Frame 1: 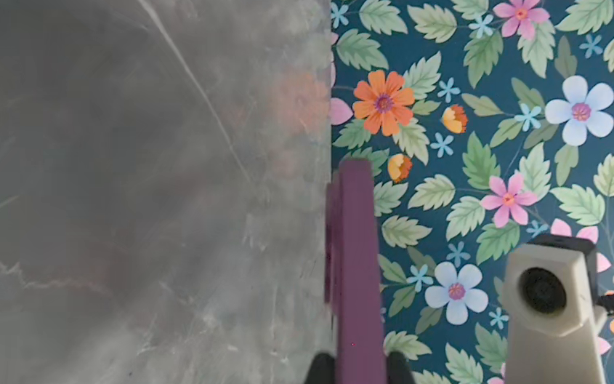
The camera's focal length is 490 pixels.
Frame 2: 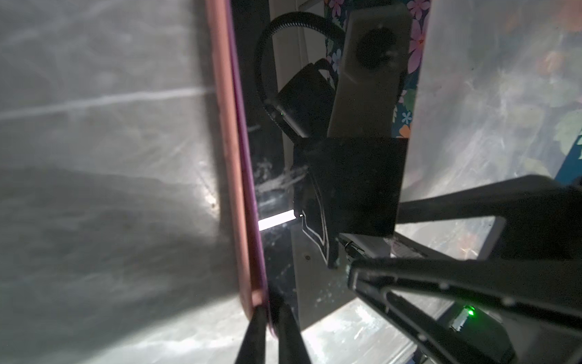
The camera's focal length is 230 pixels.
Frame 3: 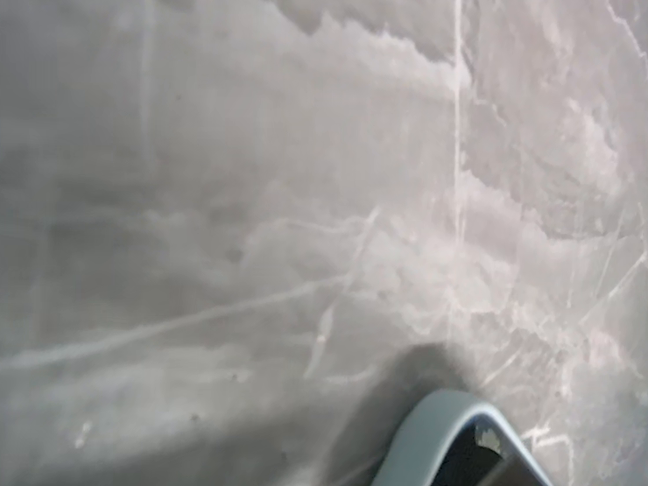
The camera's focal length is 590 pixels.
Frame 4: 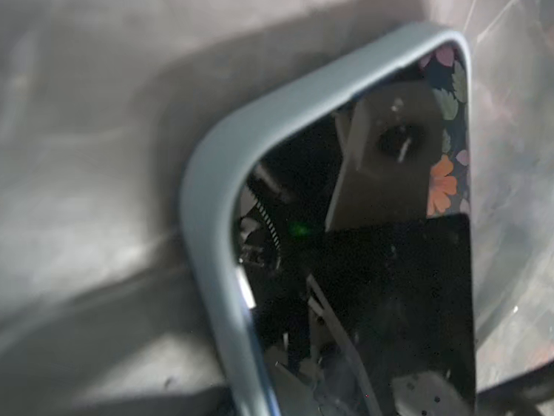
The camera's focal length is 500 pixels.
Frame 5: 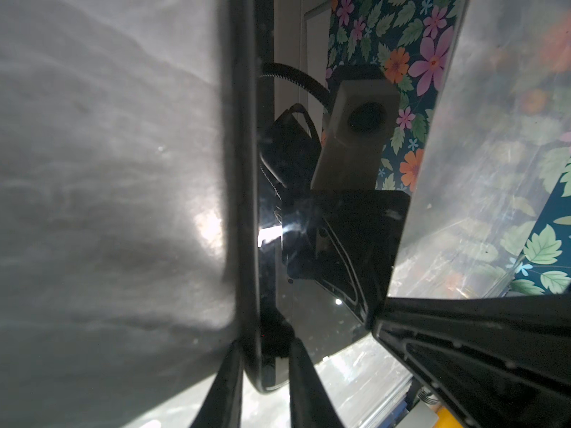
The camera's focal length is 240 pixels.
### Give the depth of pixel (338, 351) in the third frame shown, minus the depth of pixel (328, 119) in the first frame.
-52.0 centimeters

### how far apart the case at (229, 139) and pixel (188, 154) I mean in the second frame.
1.3 centimeters

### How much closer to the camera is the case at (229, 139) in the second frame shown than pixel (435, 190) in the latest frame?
8.1 centimeters

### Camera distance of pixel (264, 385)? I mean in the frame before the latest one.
8.9 centimeters

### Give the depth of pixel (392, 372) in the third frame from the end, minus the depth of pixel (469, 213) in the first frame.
-56.8 centimeters

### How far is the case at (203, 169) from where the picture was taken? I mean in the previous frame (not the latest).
7.7 centimeters

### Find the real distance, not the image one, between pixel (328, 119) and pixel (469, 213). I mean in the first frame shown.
23.8 centimeters

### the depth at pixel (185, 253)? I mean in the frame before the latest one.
8.3 centimeters

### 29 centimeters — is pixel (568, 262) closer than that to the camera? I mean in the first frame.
yep

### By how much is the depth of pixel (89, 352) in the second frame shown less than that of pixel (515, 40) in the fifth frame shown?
7.2 centimeters

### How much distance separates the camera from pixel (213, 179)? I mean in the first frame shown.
30.6 centimeters

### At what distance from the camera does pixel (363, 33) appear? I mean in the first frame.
64.6 centimeters

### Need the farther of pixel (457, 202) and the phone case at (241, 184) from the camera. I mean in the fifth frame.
pixel (457, 202)

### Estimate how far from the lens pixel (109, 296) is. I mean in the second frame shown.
6.6 centimeters

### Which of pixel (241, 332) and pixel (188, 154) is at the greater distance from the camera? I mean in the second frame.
pixel (241, 332)

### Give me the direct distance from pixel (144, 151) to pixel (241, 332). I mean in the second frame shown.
9.4 centimeters

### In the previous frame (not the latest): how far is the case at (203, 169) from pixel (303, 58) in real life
2.7 centimeters

